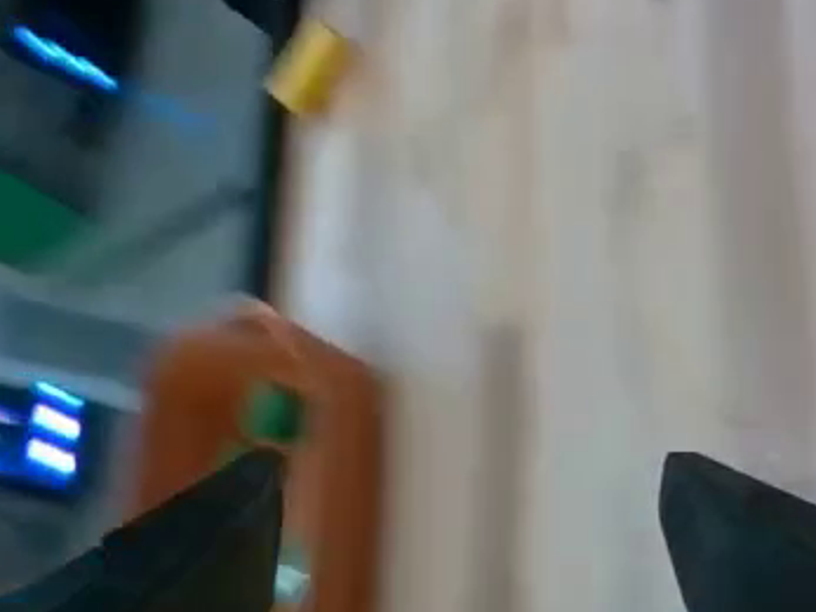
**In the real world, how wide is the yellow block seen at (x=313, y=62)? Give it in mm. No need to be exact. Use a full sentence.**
The real-world width of the yellow block seen at (x=313, y=62) is close to 42 millimeters.

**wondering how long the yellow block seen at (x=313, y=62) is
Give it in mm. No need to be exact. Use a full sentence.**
The real-world length of the yellow block seen at (x=313, y=62) comes to approximately 63 millimeters.

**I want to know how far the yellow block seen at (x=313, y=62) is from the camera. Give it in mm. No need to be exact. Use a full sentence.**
The distance between the lens and the yellow block seen at (x=313, y=62) is 537 millimeters.

